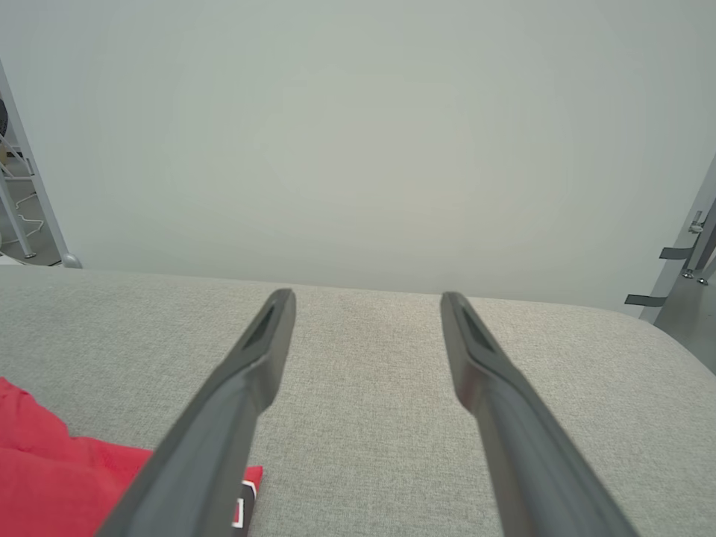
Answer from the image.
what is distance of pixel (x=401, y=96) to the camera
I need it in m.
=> 0.498 m
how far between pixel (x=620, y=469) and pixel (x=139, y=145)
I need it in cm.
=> 74.2 cm
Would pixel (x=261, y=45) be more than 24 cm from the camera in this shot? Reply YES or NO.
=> YES
